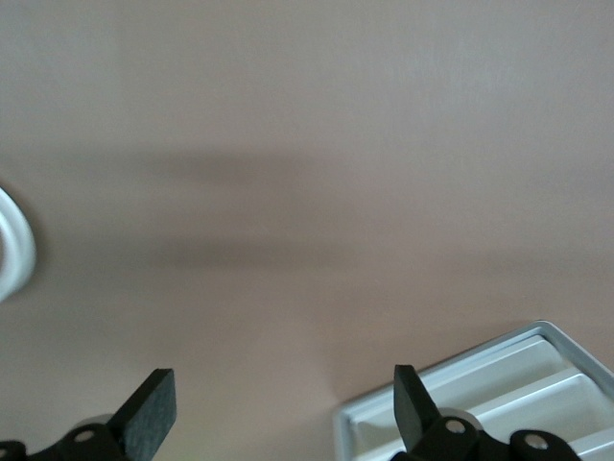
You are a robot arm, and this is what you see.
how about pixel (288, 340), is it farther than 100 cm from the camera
no
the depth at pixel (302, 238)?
approximately 41 cm
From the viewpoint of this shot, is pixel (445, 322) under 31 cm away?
no
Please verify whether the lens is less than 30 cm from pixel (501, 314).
no
